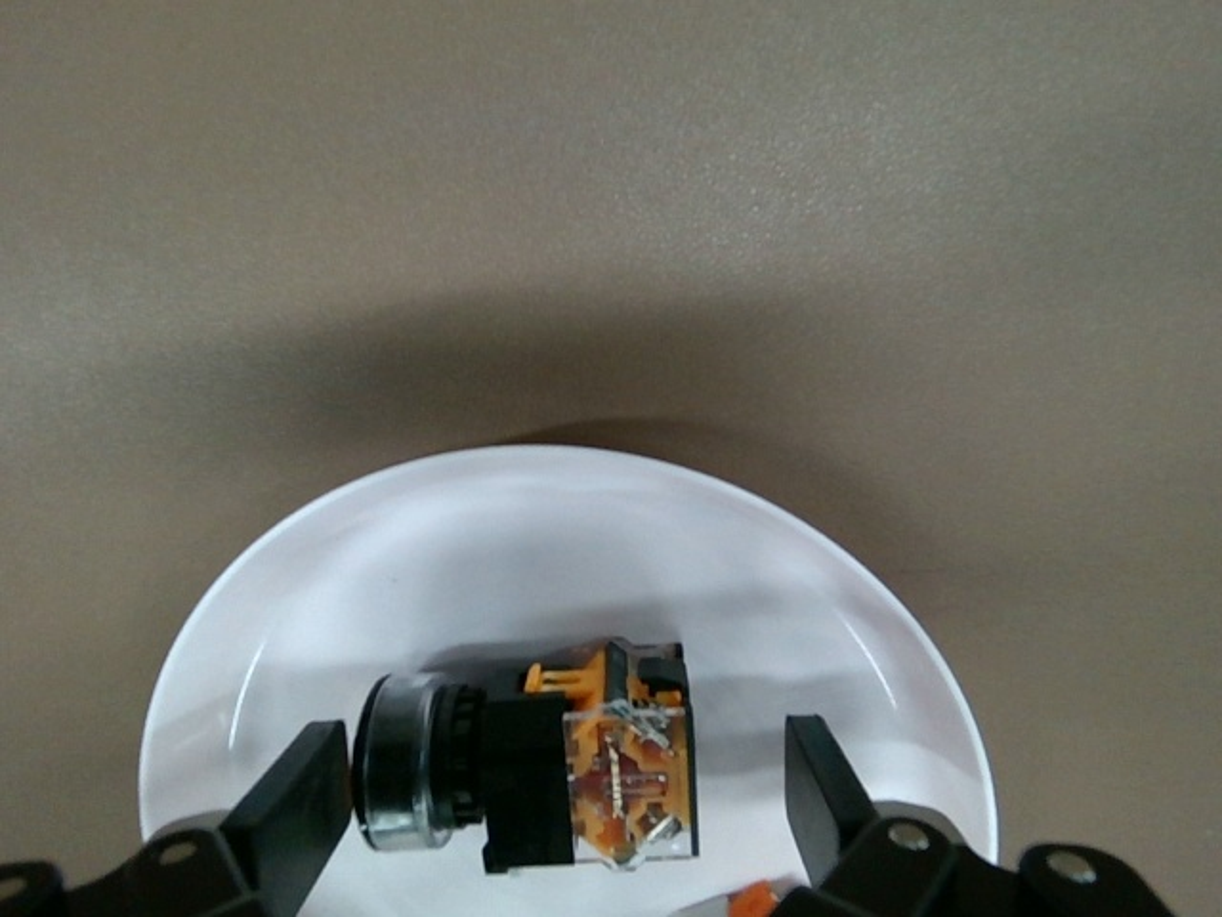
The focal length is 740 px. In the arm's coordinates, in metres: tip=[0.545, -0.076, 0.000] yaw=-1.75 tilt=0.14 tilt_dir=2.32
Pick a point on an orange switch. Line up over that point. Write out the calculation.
Orange switch: pixel (554, 755)
Where the gripper would land: (566, 730)
Offset right in the image ~ 0.001 m
Offset up in the image ~ 0.007 m (measured in the arm's xy plane; from this camera angle, the point appears below the landing spot)
Image right, in the arm's axes = (cos(yaw), sin(yaw)) = (cos(-1.75), sin(-1.75)) = (-0.178, -0.984)
Image up, in the arm's axes = (-sin(yaw), cos(yaw)) = (0.984, -0.178)
Move = offset right * image right + offset up * image up = 0.001 * (-0.178, -0.984) + 0.007 * (0.984, -0.178) = (0.007, -0.002) m
Target = tip + move = (0.545, -0.076) + (0.007, -0.002) = (0.552, -0.078) m
Length of the move = sqrt(0.007**2 + (-0.002)**2) = 0.007 m
Lined up to begin with (within 0.02 m)? 0.007 < 0.02, so yes
